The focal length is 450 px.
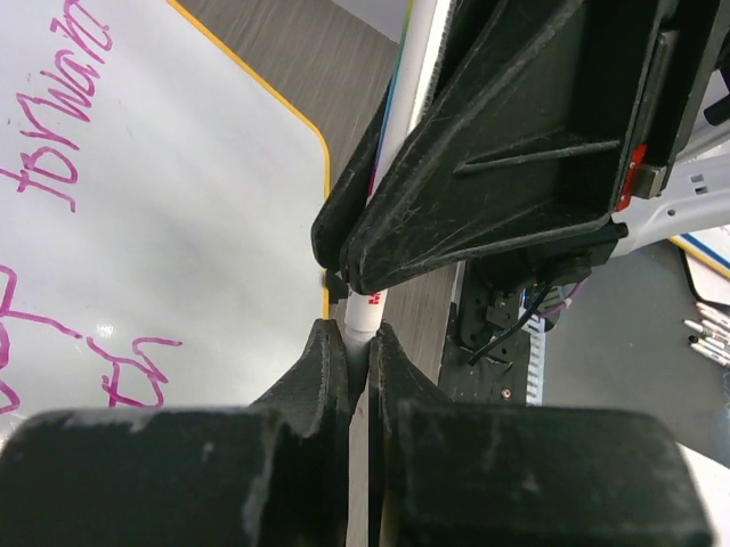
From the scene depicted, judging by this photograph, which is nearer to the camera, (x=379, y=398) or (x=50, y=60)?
(x=379, y=398)

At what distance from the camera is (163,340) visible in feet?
0.759

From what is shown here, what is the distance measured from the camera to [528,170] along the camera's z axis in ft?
0.382

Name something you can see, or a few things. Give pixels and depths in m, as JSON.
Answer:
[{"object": "marker", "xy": [368, 311], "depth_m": 0.114}]

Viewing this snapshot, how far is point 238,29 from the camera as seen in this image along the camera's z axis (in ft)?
1.475

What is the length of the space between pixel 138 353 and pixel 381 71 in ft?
1.440

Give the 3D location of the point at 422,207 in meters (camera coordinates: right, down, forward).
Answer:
(0.013, -0.015, 0.100)

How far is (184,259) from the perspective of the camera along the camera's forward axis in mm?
253

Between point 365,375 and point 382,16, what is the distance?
56.0 centimetres

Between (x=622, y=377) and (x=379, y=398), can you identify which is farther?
(x=622, y=377)

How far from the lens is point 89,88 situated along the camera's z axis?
0.736 feet

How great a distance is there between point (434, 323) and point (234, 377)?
22.5 cm

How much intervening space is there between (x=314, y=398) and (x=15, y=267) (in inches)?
6.54

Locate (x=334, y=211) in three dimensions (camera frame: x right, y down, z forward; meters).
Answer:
(-0.008, -0.016, 0.111)

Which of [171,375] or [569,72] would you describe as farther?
[171,375]

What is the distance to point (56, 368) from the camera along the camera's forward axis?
18.4 centimetres

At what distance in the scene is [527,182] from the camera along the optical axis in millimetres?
119

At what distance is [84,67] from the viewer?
0.225m
